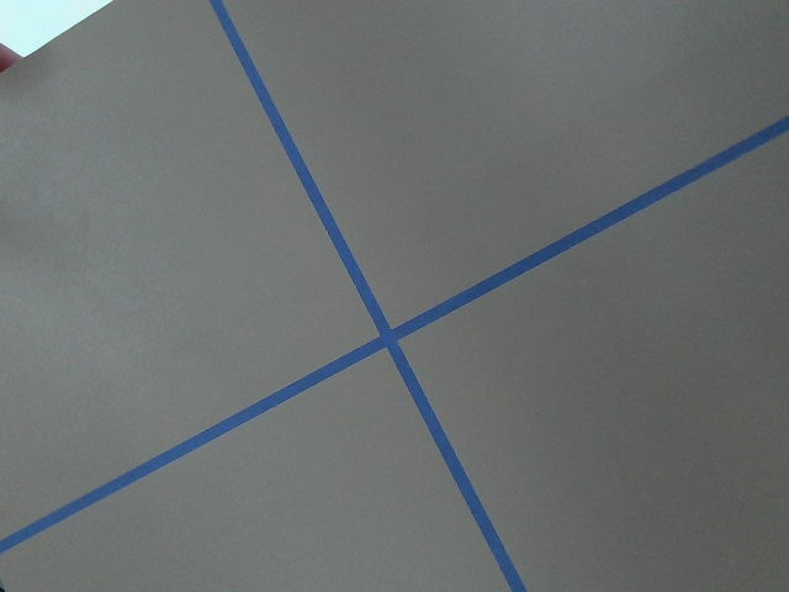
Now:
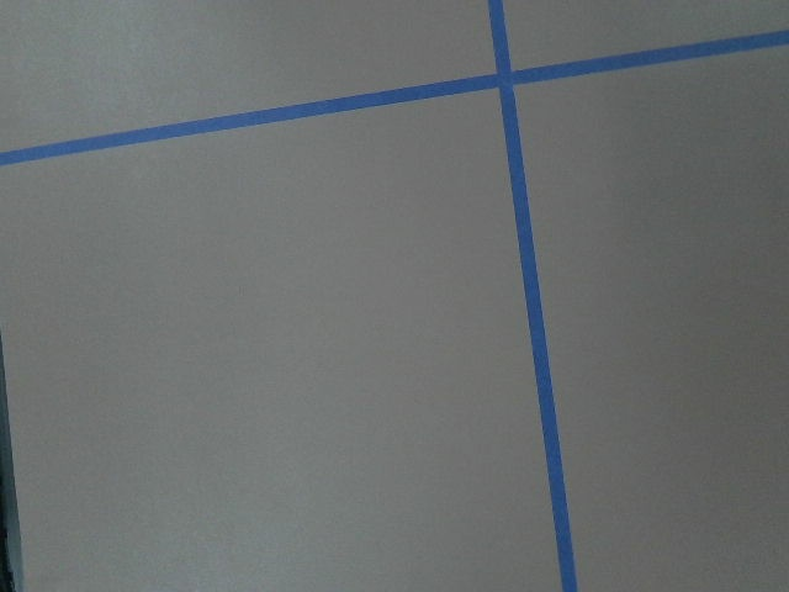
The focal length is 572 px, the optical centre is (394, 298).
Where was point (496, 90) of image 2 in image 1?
[384, 350]
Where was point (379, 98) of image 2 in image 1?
[292, 389]
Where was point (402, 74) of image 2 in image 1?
[304, 363]
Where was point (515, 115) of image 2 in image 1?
[409, 364]
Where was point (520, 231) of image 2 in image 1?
[450, 462]
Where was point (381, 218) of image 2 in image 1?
[330, 491]
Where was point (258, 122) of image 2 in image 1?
[201, 444]
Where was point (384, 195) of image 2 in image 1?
[325, 470]
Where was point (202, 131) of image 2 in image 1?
[158, 467]
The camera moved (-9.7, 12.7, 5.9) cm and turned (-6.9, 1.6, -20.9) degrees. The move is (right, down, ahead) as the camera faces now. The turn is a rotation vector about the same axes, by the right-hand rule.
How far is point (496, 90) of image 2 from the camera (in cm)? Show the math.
In image 1: (384, 350)
Lens distortion: small
With the camera's turn undone = (384, 350) rotated by (6.9, -1.6, 20.9) degrees = (363, 273)
Disparity in y = 273 - 90 = 183 px
Pixels from centre = 273 - 298 = -25 px
Depth = (focal length * move down - pixels from centre * move ahead) / disparity = (572 * 12.7 - (-25) * 5.9) / 183 = (7264.4 - (-147.5)) / 183 = 7411.9 / 183 = 40.5 cm
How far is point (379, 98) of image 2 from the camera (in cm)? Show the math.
In image 1: (292, 389)
Lens distortion: small
With the camera's turn undone = (292, 389) rotated by (6.9, -1.6, 20.9) degrees = (263, 276)
Disparity in y = 276 - 98 = 178 px
Pixels from centre = 276 - 298 = -22 px
Depth = (focal length * move down - pixels from centre * move ahead) / disparity = (572 * 12.7 - (-22) * 5.9) / 178 = (7264.4 - (-129.8)) / 178 = 7394.2 / 178 = 41.5 cm
